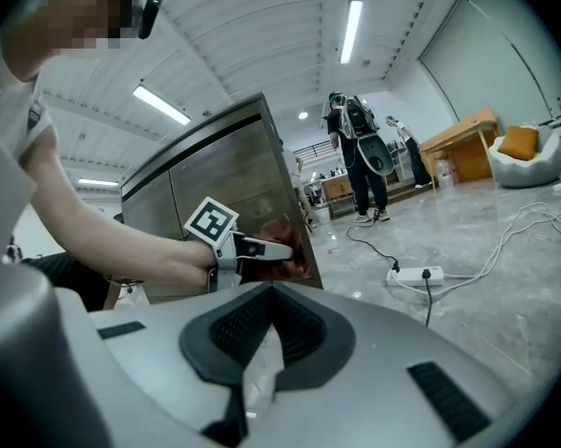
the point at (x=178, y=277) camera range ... 7.4 in.
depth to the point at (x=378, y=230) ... 47.8 in.
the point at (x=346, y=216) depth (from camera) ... 95.9 in.
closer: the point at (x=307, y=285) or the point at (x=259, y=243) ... The point at (x=259, y=243).
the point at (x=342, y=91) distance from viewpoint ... 99.4 in.
